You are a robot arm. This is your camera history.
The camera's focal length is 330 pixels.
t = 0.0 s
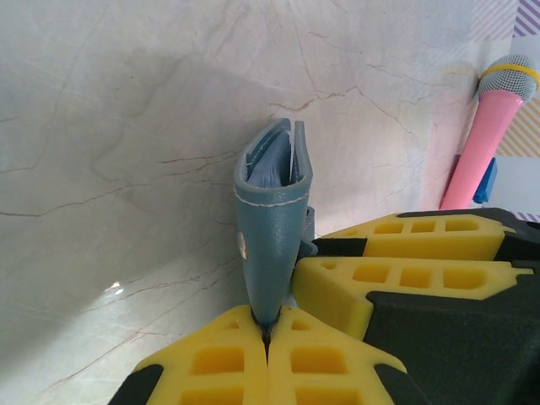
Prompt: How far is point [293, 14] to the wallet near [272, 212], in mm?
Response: The distance is about 103 mm.

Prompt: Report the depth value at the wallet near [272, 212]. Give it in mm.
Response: 70 mm or so.

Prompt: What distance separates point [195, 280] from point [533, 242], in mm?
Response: That's roughly 110 mm.

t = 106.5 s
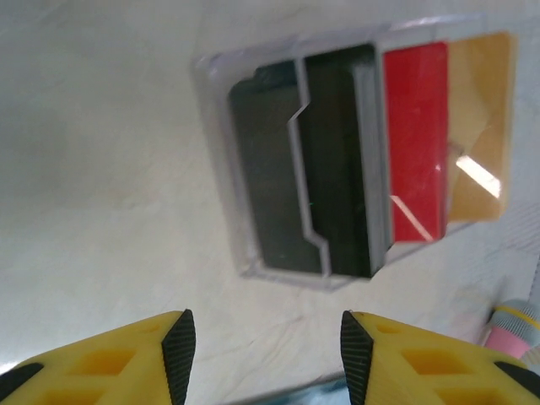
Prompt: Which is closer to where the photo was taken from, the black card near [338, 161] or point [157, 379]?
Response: point [157, 379]

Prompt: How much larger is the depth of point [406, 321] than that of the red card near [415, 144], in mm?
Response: The gap is 142 mm.

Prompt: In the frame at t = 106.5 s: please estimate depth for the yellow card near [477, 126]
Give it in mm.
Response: The camera is 148 mm from the yellow card near [477, 126].

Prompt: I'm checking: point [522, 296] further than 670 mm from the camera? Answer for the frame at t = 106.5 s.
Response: No

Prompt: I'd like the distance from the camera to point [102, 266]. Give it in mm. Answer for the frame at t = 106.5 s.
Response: It's 130 mm away.

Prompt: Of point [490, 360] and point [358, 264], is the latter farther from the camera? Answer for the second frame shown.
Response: Yes

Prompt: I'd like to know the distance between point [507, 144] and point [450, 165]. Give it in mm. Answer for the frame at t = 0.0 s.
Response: It comes to 277 mm.

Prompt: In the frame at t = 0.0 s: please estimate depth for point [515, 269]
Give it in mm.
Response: It's 84 mm away.

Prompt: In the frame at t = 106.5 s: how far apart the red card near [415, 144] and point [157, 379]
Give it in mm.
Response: 128 mm

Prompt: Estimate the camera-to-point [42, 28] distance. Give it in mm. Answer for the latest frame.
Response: The camera is 107 mm from point [42, 28].

